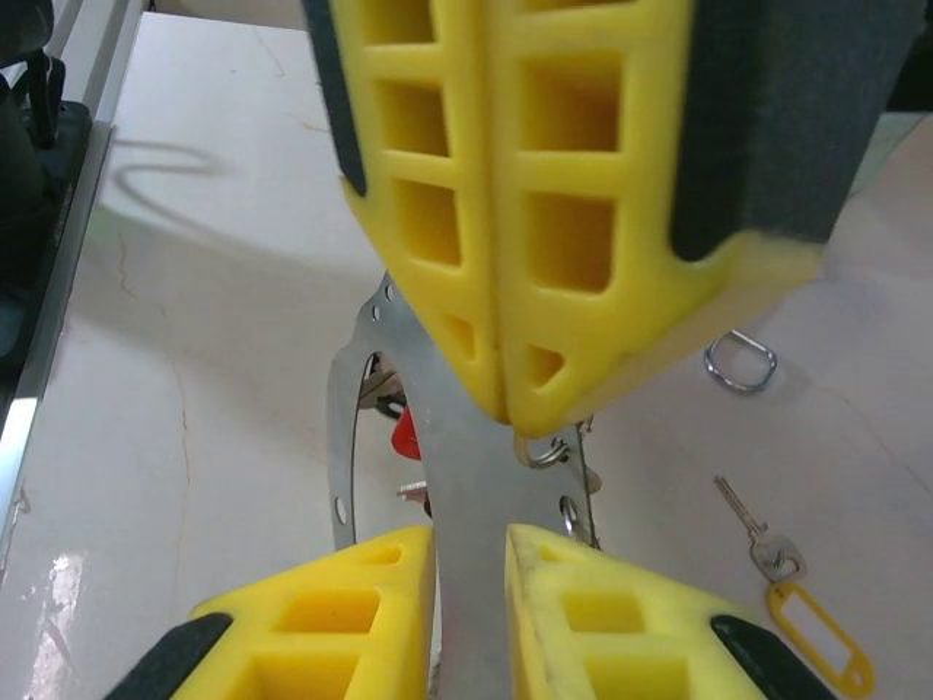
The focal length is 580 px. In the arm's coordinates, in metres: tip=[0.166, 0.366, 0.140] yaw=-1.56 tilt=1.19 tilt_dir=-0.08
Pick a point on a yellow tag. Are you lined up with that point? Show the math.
Yellow tag: pixel (824, 642)
Going straight down, the gripper lands at: (471, 554)
Offset right in the image ~ 0.179 m
Offset up in the image ~ 0.028 m, ignoring height (the point only appears below the landing spot because of the viewpoint)
Image right, in the arm's axes = (cos(yaw), sin(yaw)) = (cos(-1.56), sin(-1.56)) = (0.011, -1.000)
Image up, in the arm's axes = (-sin(yaw), cos(yaw)) = (1.000, 0.011)
Move = offset right * image right + offset up * image up = 0.179 * (0.011, -1.000) + 0.028 * (1.000, 0.011) = (0.030, -0.179) m
New position = tip + move = (0.166, 0.366) + (0.030, -0.179) = (0.196, 0.187) m
Distance to move = sqrt(0.030**2 + (-0.179)**2) = 0.181 m
Lined up (within 0.02 m)? 0.181 >= 0.02, so no
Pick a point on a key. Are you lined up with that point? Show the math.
Key: pixel (776, 554)
Going straight down, the gripper lands at: (471, 554)
Offset right in the image ~ 0.172 m
Offset up in the image ~ 0.063 m
Image right, in the arm's axes = (cos(yaw), sin(yaw)) = (cos(-1.56), sin(-1.56)) = (0.011, -1.000)
Image up, in the arm's axes = (-sin(yaw), cos(yaw)) = (1.000, 0.011)
Move = offset right * image right + offset up * image up = 0.172 * (0.011, -1.000) + 0.063 * (1.000, 0.011) = (0.065, -0.171) m
New position = tip + move = (0.166, 0.366) + (0.065, -0.171) = (0.231, 0.195) m
Distance to move = sqrt(0.065**2 + (-0.171)**2) = 0.183 m
Lined up (within 0.02 m)? 0.183 >= 0.02, so no
